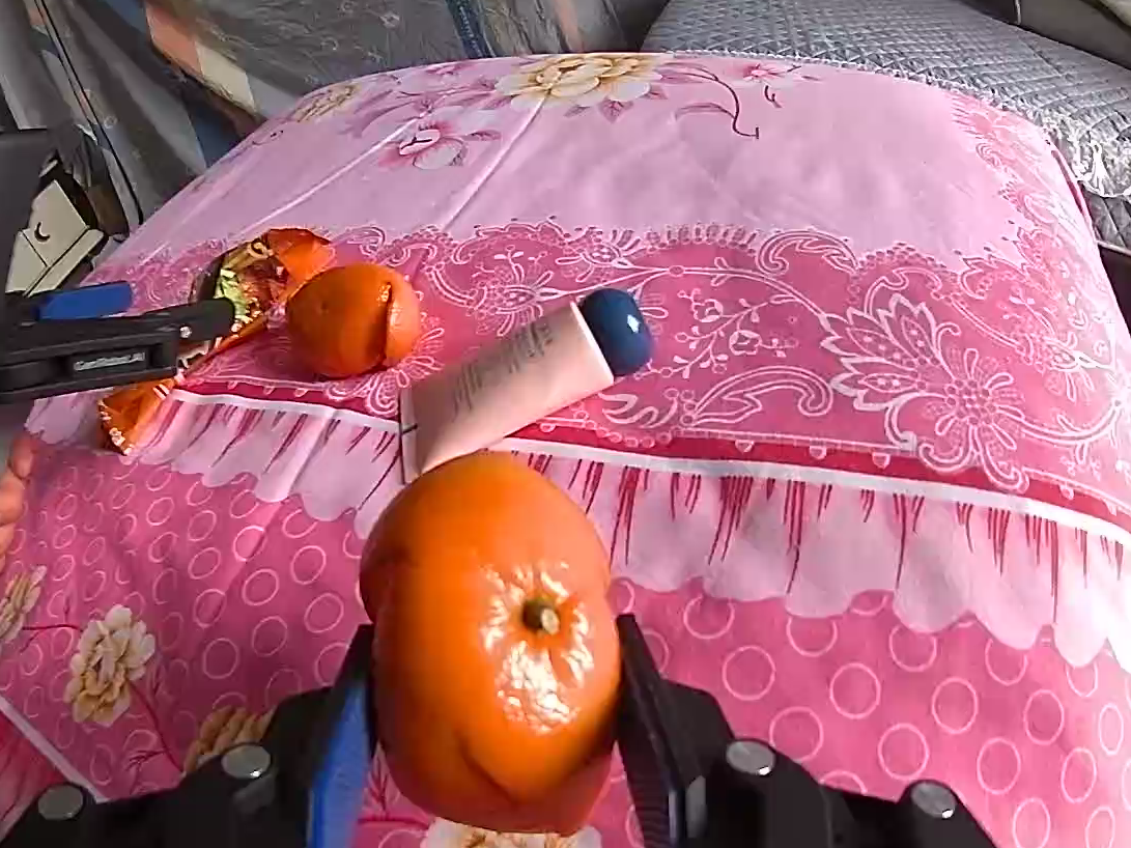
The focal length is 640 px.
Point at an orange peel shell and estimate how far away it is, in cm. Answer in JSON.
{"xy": [496, 638], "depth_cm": 9.3}
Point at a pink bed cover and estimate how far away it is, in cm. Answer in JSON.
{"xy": [858, 358], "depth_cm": 19.9}
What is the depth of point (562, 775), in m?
0.09
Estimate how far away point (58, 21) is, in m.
1.24
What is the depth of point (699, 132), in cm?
32.4
